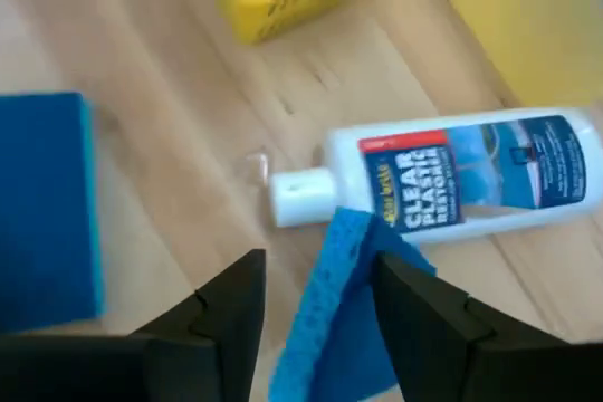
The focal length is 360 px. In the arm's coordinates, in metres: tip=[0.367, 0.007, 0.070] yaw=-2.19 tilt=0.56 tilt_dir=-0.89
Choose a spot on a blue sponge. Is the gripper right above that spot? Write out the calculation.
Blue sponge: at (344, 293)
Going straight down, the gripper lands at: (320, 264)
Offset right in the picture: about 0.005 m
Offset up in the picture: about -0.007 m
Picture right, in the arm's axes = (cos(yaw), sin(yaw)) = (cos(-2.19), sin(-2.19)) = (-0.580, -0.814)
Picture up, in the arm's axes = (-sin(yaw), cos(yaw)) = (0.814, -0.580)
Move = offset right * picture right + offset up * picture up = 0.005 * (-0.580, -0.814) + (-0.007) * (0.814, -0.580) = (-0.009, 0.000) m
New position = tip + move = (0.367, 0.007) + (-0.009, 0.000) = (0.358, 0.007) m
Distance to move = sqrt((-0.009)^2 + 0.000^2) = 0.009 m
Lined up (within 0.02 m)? 0.009 < 0.02, so yes
